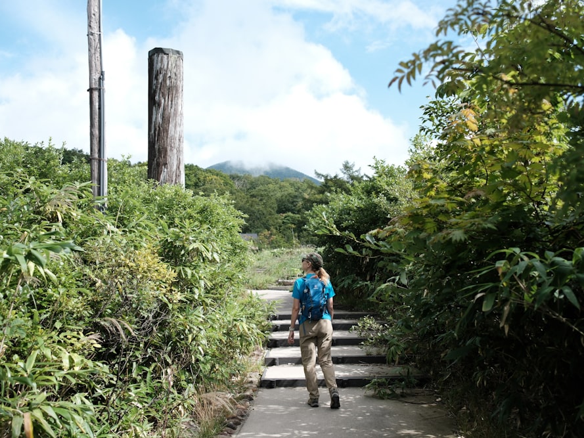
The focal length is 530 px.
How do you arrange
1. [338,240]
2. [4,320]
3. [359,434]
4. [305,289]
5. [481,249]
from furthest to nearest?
[338,240] → [305,289] → [359,434] → [481,249] → [4,320]

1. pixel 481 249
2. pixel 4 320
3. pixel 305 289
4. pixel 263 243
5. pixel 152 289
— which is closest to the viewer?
pixel 4 320

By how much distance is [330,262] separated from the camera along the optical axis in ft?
34.7

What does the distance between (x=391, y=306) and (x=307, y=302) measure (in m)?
1.37

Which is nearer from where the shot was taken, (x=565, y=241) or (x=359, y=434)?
(x=565, y=241)

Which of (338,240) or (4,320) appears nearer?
(4,320)

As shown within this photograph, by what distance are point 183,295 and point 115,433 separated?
124cm

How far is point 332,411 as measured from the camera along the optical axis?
215 inches

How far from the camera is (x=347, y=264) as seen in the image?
10368mm

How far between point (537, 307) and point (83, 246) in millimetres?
3066

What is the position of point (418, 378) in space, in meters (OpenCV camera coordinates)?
(1.50, 1.89, 6.24)

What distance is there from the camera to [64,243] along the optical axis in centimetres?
238

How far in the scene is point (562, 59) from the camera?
2470mm

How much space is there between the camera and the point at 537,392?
9.88 ft

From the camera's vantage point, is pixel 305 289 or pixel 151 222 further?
pixel 305 289

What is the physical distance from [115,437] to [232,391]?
92.4 inches

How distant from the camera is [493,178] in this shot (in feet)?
10.3

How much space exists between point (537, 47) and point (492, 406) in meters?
3.37

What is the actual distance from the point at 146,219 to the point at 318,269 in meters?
2.06

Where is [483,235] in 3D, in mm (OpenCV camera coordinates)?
(1067, 92, 2940)

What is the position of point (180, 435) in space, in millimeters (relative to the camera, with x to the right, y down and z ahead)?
(-894, 1746, 4242)

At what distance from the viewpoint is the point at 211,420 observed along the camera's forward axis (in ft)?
15.3

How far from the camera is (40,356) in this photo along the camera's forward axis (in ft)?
9.67
